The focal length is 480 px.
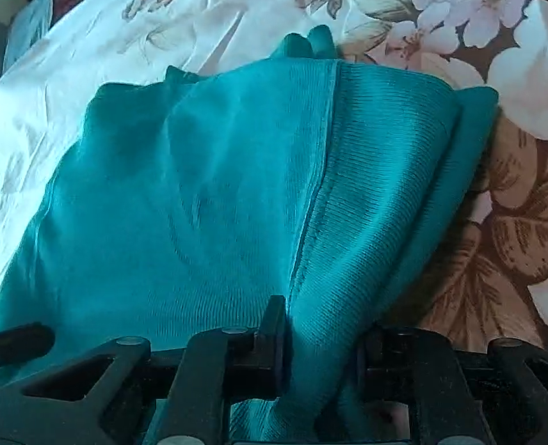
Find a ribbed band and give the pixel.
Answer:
(386, 163)

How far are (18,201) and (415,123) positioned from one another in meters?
0.431

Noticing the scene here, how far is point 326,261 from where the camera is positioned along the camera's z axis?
13.0 cm

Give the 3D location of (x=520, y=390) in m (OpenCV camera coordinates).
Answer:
(0.040, 0.028, 0.068)

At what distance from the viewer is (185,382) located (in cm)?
7.8

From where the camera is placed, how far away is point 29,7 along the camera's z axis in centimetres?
174.4

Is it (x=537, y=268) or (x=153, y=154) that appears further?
(x=153, y=154)

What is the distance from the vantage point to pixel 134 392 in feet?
0.264

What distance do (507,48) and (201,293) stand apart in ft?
0.468

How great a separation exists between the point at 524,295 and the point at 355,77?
9.0cm

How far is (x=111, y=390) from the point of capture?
73 millimetres

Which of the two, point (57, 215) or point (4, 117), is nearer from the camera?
point (57, 215)

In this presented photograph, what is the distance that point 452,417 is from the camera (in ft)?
0.207

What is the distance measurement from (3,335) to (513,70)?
259 mm

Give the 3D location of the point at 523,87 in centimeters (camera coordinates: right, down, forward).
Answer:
(8.4, -4.5, 14.1)

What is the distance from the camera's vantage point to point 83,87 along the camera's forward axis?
42.9 centimetres

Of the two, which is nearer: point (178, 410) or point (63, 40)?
point (178, 410)

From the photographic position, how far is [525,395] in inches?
2.58
